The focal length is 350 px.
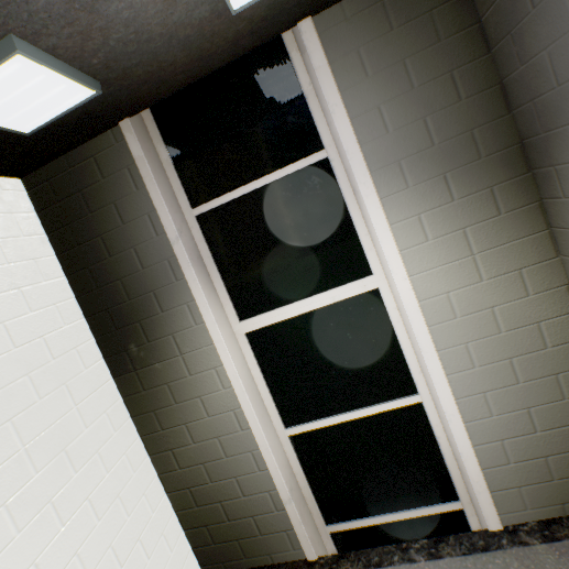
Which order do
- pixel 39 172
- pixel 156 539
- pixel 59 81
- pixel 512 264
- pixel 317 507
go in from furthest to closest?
1. pixel 317 507
2. pixel 156 539
3. pixel 39 172
4. pixel 512 264
5. pixel 59 81

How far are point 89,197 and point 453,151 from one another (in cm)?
233

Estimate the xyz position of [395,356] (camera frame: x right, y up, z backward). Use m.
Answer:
(0.75, -0.48, -2.50)

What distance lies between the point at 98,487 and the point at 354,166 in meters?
2.53

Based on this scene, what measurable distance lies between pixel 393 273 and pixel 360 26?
1407 mm

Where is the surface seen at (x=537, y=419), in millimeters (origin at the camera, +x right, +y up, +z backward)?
(1518, -808, -2282)

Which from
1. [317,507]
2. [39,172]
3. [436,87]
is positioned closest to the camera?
[436,87]

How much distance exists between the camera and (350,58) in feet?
6.45

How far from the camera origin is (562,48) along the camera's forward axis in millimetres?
1434

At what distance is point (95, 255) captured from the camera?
95.4 inches

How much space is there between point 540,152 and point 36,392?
3.04m

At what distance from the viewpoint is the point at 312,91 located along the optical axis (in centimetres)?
217

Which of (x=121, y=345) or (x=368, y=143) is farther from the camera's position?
(x=121, y=345)

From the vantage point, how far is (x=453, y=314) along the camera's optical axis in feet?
7.24

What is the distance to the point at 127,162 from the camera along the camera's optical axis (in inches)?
88.5

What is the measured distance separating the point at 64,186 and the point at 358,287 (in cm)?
215

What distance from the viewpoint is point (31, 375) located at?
2009 millimetres

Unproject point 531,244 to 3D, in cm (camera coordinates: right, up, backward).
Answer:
(138, 23, -207)

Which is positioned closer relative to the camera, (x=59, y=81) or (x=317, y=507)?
(x=59, y=81)

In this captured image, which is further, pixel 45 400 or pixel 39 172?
pixel 39 172

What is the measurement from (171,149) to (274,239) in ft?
3.17

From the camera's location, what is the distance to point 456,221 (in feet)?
6.85

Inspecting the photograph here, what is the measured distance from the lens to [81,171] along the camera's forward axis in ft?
7.55
